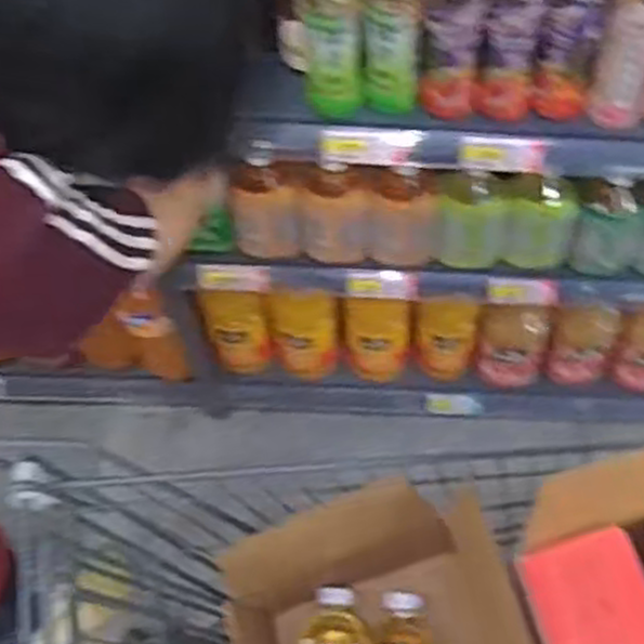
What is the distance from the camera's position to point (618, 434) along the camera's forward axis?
151.5 centimetres

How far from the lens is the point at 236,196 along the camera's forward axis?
1.156m

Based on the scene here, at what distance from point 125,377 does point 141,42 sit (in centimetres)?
105.7

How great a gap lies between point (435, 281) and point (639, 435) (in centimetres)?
57.8

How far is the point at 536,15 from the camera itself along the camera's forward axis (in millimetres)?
845

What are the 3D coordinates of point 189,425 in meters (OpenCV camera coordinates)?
(-0.233, 0.186, 1.598)

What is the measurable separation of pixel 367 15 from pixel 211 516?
54.0cm

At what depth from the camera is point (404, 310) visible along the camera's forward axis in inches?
57.18

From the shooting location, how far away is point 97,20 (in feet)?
1.838

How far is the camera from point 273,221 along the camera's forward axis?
1.178 metres

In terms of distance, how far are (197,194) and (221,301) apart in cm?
62.6

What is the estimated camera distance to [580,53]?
905 millimetres

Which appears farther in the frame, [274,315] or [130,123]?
[274,315]

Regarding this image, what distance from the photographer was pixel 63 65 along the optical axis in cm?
57.6

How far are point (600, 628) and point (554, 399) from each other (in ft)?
2.816

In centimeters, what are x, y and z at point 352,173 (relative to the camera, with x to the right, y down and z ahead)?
(4.3, -20.0, 111.4)

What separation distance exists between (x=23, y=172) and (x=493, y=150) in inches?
21.77

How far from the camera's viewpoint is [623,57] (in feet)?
2.866

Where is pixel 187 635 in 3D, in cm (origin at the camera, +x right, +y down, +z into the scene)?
(-11.4, 27.7, 78.8)
